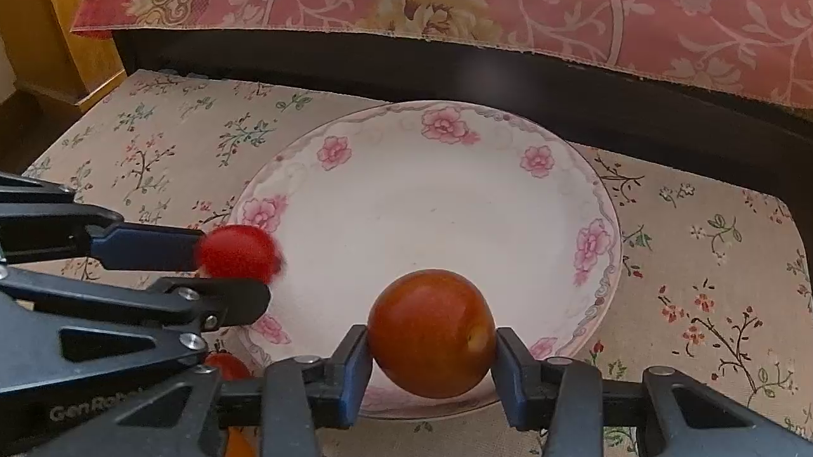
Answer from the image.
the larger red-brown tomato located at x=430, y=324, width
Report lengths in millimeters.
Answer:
approx. 34 mm
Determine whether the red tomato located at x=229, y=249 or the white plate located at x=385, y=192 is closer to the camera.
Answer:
the red tomato
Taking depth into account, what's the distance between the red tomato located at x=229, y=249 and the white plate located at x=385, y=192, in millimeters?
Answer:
approx. 103 mm
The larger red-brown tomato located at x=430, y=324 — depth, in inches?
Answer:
approx. 4.8 in
